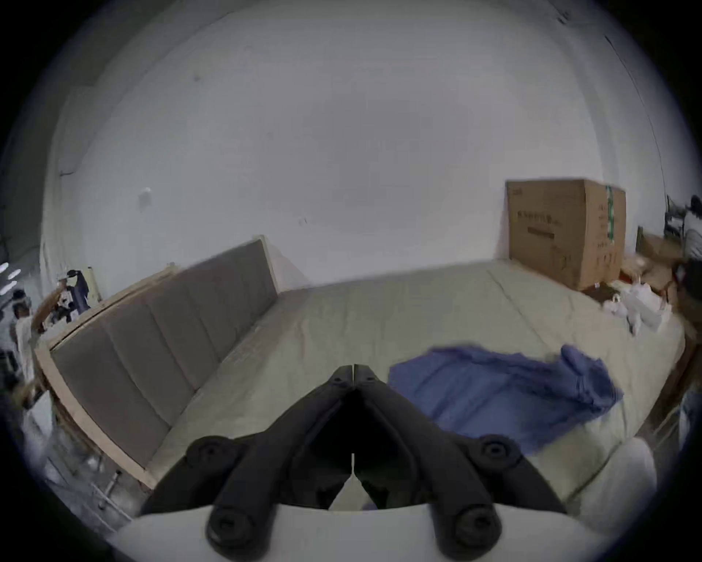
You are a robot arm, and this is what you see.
Which of these two is further from the camera: the point at (365,240), the point at (323,423)?
Answer:
point at (365,240)
What is the true 3D distance from the point at (445,345) to the point at (323,423) (mm)? Just the number.
Answer:
565
please estimate depth for the point at (445,345)
I need it in mm. Just the number.
Answer:
539
Give me the range from the camera to the point at (485,341). I need it in mm. Just the number.
Answer:
502
